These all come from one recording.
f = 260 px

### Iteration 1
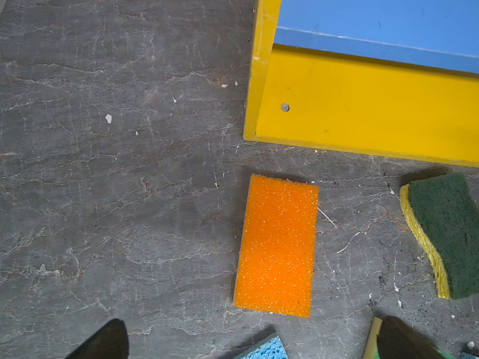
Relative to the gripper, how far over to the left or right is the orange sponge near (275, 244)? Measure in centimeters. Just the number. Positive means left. -1.9

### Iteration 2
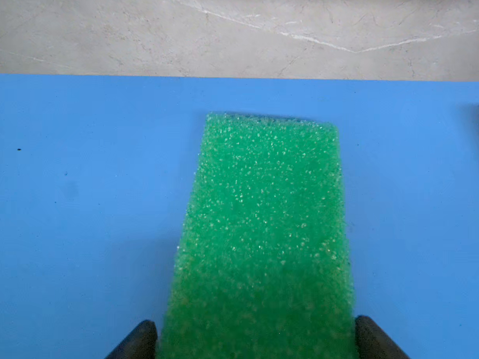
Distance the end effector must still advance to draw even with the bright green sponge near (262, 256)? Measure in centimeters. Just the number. 1.3

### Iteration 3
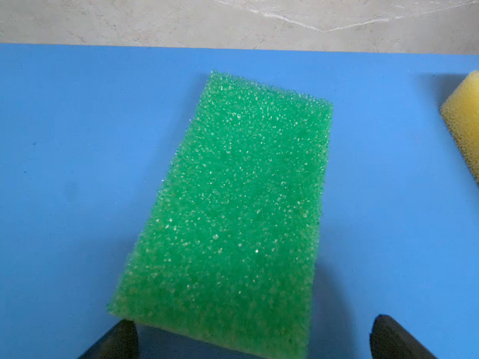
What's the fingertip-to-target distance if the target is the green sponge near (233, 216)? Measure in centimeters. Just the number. 4.3
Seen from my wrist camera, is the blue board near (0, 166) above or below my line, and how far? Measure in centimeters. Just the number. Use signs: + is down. -4.1

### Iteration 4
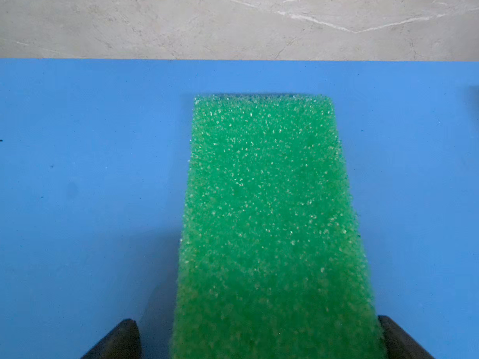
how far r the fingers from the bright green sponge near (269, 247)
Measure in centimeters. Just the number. 3.1
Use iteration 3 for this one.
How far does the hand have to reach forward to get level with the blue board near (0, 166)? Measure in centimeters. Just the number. 5.2

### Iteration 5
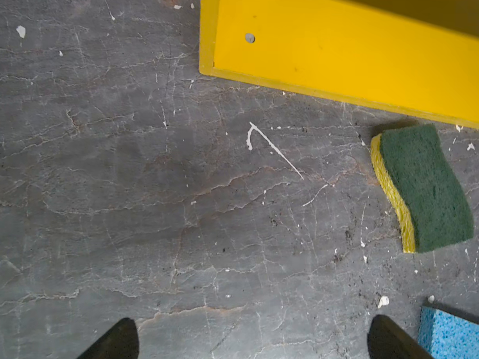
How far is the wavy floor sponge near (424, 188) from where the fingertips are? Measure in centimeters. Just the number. 22.5
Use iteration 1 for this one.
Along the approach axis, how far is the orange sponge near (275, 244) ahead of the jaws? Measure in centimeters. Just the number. 13.2
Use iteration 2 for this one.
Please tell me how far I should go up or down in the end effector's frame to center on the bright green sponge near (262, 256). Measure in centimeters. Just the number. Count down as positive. -2.4
